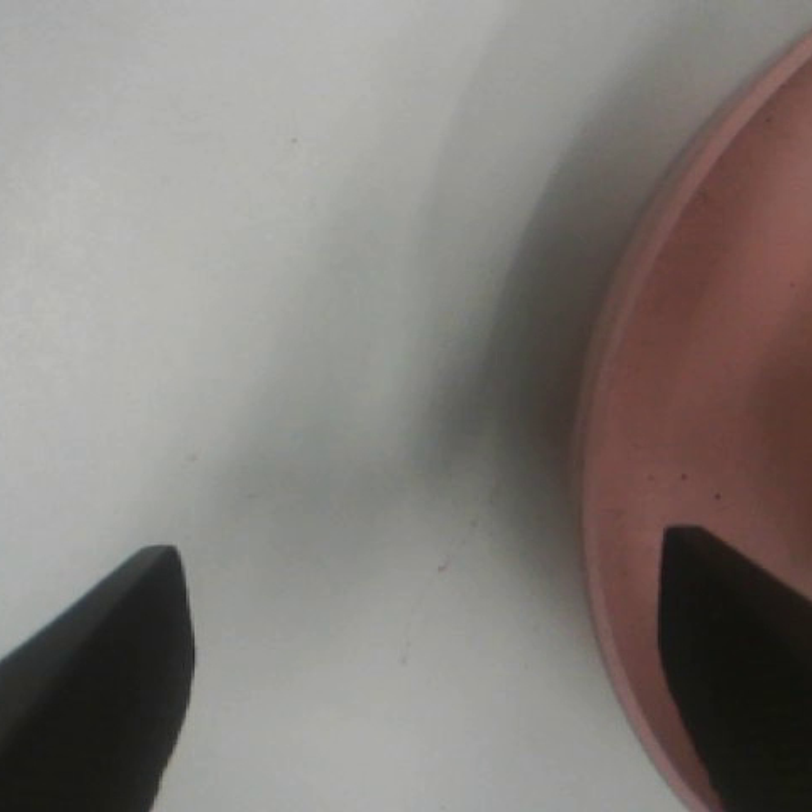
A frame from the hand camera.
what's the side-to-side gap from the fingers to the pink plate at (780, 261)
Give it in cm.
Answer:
right 8.0 cm
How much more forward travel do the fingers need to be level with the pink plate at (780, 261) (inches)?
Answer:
2.9 in
